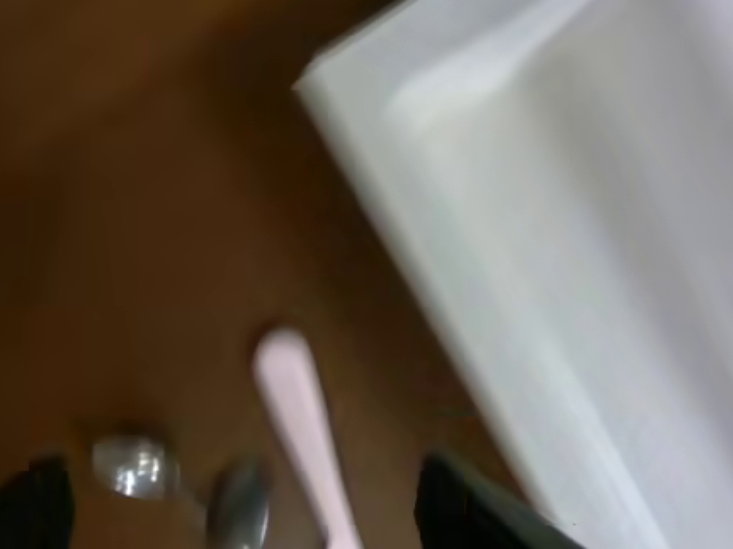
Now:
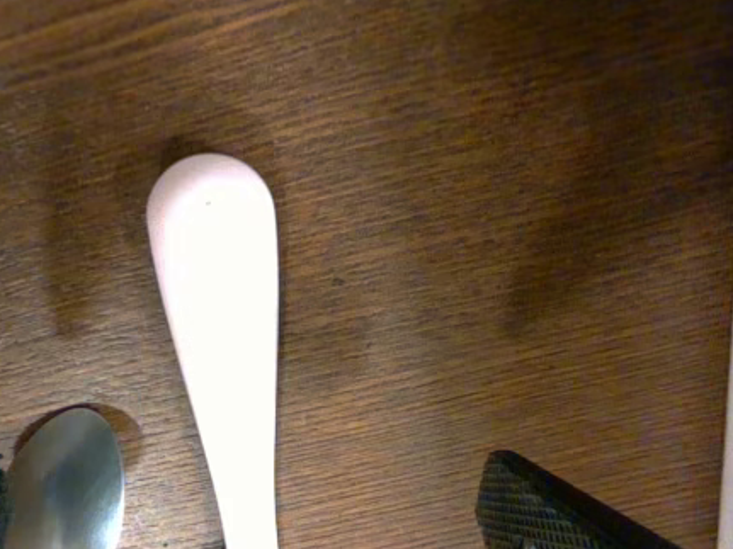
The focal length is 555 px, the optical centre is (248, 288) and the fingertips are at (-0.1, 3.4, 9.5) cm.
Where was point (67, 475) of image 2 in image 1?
[242, 503]
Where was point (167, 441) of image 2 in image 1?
[286, 475]
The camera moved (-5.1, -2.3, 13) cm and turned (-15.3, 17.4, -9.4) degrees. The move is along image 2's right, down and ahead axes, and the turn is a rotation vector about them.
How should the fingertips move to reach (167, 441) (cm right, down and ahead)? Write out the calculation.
Match in image 1: (286, 475)
Lens distortion: small
Corrected for the turn = (286, 475) rotated by (15.3, -17.4, 9.4) degrees = (98, 313)
Disparity in y = 313 - 441 = -128 px
Pixels from centre = 313 - 288 = 25 px
Depth = (focal length * move down - pixels from centre * move ahead) / disparity = (555 * (-2.3) - 25 * 13) / (-128) = (-1276.5 - 325) / (-128) = -1601.5 / (-128) = 12.5 cm
Right of the camera = (x - centre x) * depth / focal length = (167 - 248) * 12.5 / 555 = -1.8 cm
Down from the camera = (y - centre y) * depth / focal length = (441 - 288) * 12.5 / 555 = 3.4 cm
Offset = (right, down, depth) - fingertips = (-1.8, 3.4, 12.5) - (-0.1, 3.4, 9.5) = (-1.7, 0.0, 3.0) cm
Between the fingers? no
